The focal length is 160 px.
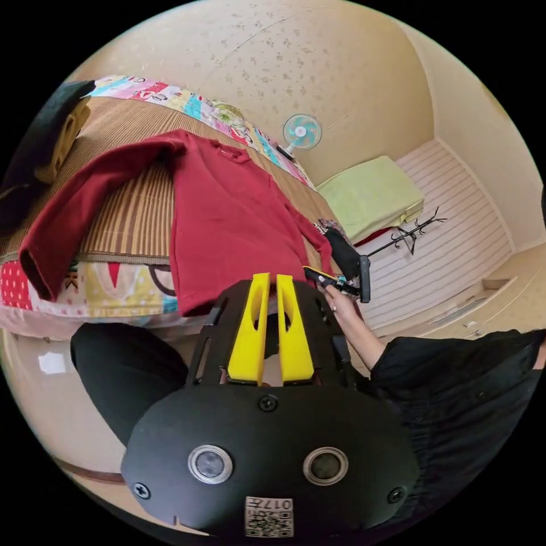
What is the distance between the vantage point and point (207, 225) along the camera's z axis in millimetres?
306

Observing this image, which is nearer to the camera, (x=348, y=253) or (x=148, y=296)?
(x=148, y=296)

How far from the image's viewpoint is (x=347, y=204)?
2.177 m

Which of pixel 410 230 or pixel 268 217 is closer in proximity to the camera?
pixel 268 217

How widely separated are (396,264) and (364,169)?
1.678m

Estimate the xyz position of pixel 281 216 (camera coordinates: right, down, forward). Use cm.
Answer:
(2.2, -22.8, 56.3)

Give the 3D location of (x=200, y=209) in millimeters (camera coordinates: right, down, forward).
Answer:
(-165, -152, 309)

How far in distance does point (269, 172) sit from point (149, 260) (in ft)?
2.889

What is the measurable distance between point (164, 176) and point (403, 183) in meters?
2.929

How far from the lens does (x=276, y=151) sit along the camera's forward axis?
51.25 inches

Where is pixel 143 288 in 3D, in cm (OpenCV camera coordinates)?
(-20.6, 1.5, 19.8)

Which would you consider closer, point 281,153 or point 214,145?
point 214,145

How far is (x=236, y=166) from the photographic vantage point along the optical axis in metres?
0.544

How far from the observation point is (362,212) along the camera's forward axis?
2.091 metres

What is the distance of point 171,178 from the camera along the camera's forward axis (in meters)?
0.305

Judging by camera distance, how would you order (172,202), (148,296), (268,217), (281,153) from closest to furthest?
(148,296) < (172,202) < (268,217) < (281,153)

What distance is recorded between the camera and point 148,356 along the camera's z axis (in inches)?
8.14

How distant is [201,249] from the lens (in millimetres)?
272

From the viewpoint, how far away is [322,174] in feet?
7.113

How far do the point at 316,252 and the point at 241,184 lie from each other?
17.48 inches

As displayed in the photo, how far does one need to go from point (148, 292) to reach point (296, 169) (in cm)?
166.2

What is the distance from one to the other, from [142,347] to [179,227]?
23.3cm

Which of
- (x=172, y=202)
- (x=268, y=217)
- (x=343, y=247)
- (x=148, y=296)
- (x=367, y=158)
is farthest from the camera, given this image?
(x=367, y=158)
